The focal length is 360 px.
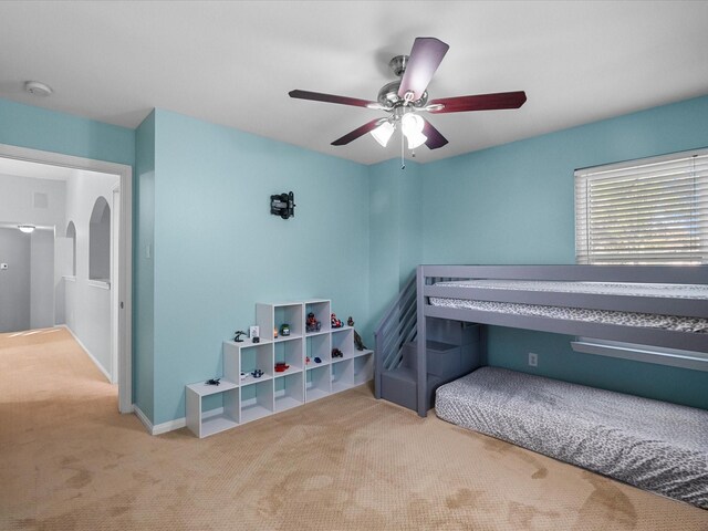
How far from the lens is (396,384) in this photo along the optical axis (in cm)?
322

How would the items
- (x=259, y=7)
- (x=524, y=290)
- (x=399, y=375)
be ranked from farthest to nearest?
(x=399, y=375) → (x=524, y=290) → (x=259, y=7)

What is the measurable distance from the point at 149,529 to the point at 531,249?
11.1ft

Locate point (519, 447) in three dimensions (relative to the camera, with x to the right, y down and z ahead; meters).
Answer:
(1.15, 1.26, 2.48)

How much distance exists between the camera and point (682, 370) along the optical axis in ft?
8.36

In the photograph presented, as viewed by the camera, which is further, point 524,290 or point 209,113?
point 209,113

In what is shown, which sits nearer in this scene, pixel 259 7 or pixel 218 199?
pixel 259 7

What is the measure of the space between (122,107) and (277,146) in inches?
48.9

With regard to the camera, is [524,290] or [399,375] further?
[399,375]

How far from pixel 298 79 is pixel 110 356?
357 centimetres

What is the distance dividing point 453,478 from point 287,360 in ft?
6.17

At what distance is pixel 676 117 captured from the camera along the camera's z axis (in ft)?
8.47

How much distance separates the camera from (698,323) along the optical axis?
176cm

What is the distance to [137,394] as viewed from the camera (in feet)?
10.0

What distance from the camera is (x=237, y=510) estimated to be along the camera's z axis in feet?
6.07

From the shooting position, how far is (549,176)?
3.20 meters

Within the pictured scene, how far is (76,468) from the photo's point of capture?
2.22 metres

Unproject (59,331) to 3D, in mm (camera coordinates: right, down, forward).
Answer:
(-5460, 1219, 6645)

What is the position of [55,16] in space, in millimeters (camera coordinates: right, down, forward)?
(-1401, -1173, 1687)

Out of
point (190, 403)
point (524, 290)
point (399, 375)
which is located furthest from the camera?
point (399, 375)

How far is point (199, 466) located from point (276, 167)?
2.49 m

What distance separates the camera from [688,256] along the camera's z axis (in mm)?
2559

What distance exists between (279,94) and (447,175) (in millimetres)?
2146
